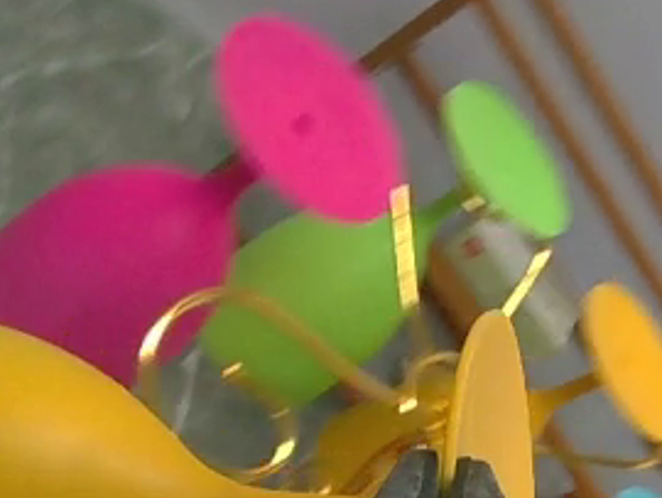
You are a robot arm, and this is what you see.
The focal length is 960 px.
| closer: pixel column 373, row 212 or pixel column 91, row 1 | Pixel column 373, row 212 |
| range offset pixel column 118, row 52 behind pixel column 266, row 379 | 12 inches |
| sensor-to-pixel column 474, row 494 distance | 5 inches |
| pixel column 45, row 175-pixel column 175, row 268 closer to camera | Pixel column 175, row 268 |
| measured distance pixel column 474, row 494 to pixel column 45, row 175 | 24 inches |
